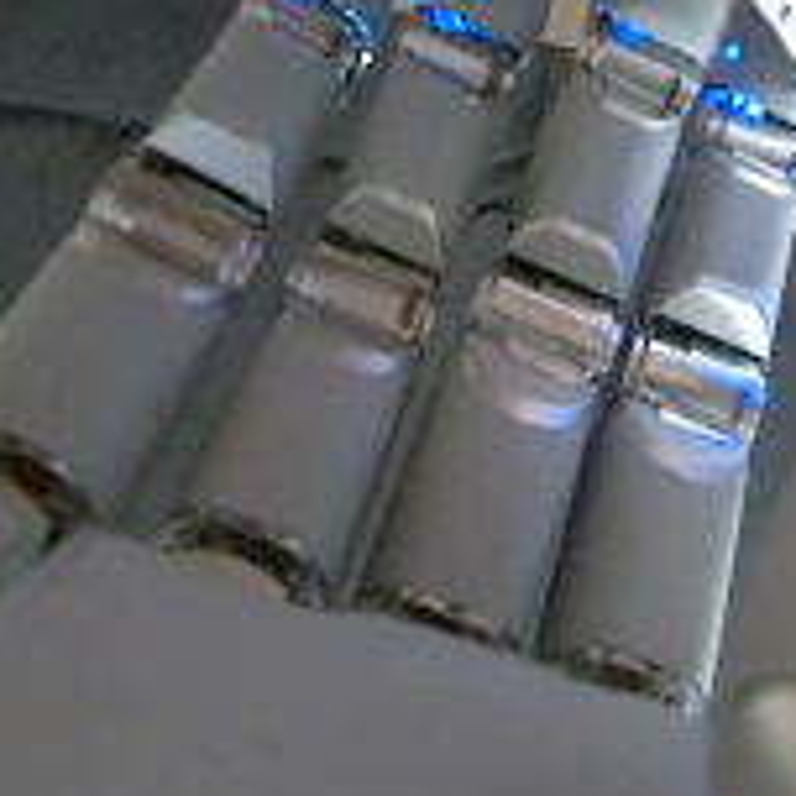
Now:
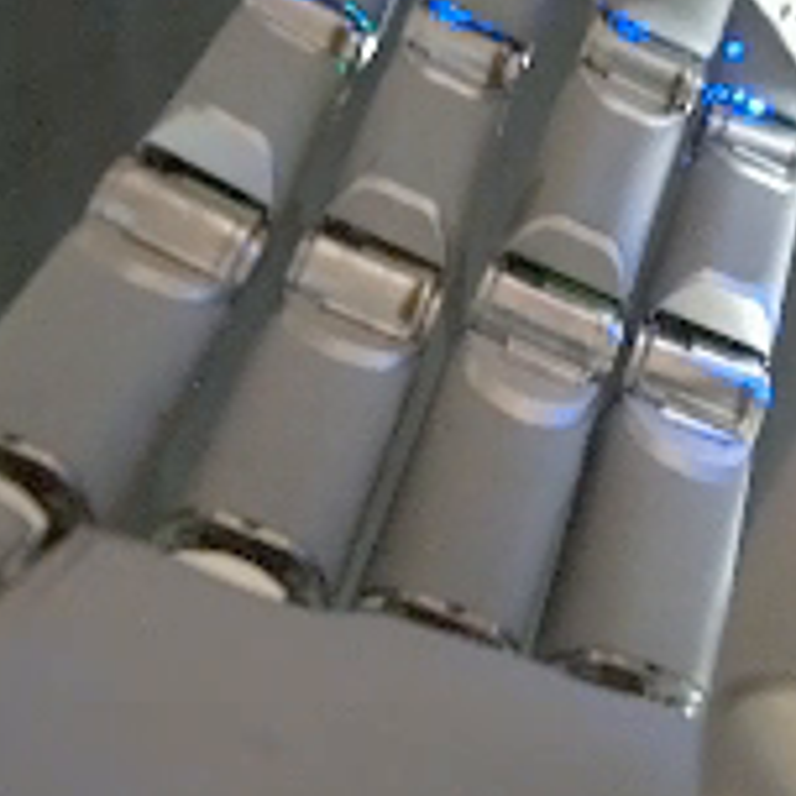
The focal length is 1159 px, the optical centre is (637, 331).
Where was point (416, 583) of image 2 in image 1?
moved
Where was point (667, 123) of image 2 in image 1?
moved
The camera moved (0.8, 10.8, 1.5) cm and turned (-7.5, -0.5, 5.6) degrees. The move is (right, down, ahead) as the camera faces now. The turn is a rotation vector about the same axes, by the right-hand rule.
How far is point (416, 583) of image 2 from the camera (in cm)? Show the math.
Same point in image 1: it moved, so can't triangulate
Depth: about 10.5 cm
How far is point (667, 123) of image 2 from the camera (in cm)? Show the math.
Same point in image 1: it moved, so can't triangulate
Depth: about 13.4 cm
